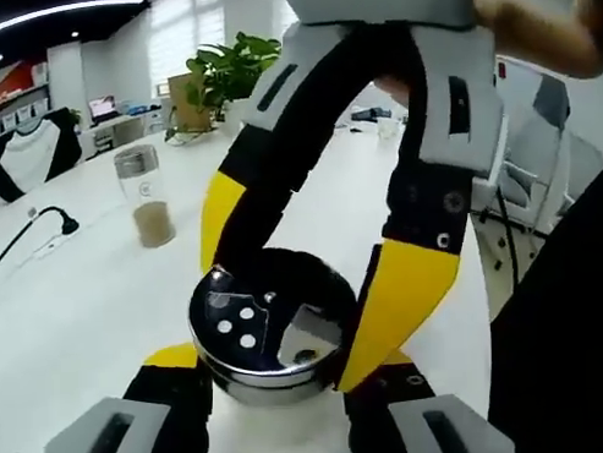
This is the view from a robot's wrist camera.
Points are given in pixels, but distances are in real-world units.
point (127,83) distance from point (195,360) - 509cm
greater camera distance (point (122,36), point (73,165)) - Point (122,36)
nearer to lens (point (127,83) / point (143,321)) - Point (143,321)
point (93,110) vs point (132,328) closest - Point (132,328)
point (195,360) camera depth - 8cm
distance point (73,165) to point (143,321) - 95cm
